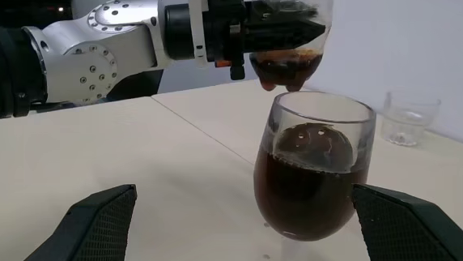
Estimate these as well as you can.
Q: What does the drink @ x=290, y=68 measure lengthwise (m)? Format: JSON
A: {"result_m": 0.056}
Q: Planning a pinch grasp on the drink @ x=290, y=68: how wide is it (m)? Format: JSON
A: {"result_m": 0.033}
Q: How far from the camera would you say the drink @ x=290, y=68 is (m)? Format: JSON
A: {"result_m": 0.288}
